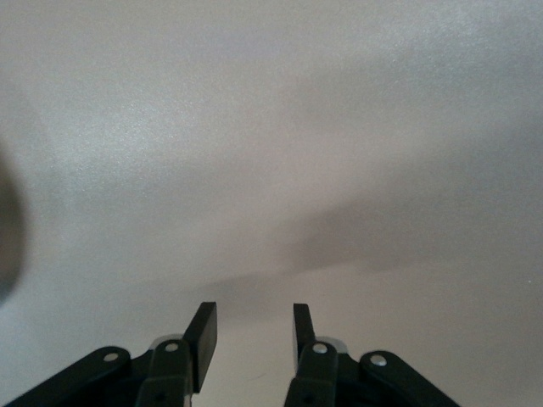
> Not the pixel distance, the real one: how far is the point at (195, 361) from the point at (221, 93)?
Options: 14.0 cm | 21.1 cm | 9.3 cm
14.0 cm
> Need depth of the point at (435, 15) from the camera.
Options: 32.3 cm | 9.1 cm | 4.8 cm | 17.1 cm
17.1 cm
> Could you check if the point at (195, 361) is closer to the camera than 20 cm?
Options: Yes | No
Yes
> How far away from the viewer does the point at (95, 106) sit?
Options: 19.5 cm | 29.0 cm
19.5 cm
